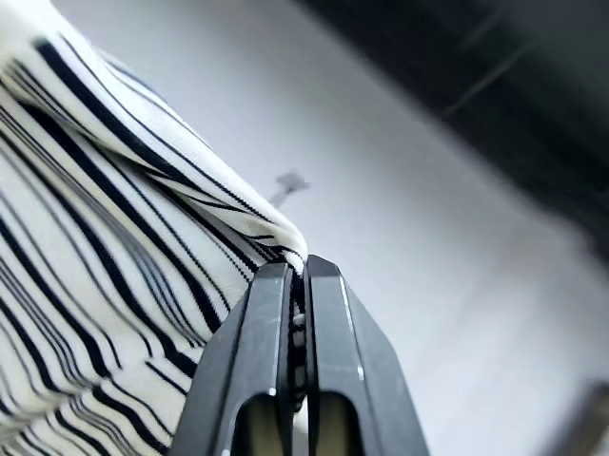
Question: How far away from the viewer does the spot at x=127, y=233 sit? No need to be exact.
Answer: Approximately 10cm.

Question: Which one is less deep in the scene, the spot at x=27, y=199 or the spot at x=335, y=314?
Answer: The spot at x=335, y=314 is closest.

Question: Distance of the spot at x=97, y=88 from the lens? No need to be exact.
Answer: The spot at x=97, y=88 sits about 9cm away.

Question: distance from the spot at x=335, y=314 to the spot at x=127, y=233? No need to be exact.
Answer: 8cm or so.

Question: Compute the depth of the spot at x=40, y=365 in camera coordinates. No need to be exact.
Answer: It's roughly 12cm from the lens.

Question: Tell me the distance from the camera to the spot at x=48, y=258. No need to be exact.
Answer: Close to 11cm.

Question: Is the spot at x=130, y=340 more distant from the camera than 7.7cm?
Answer: Yes.

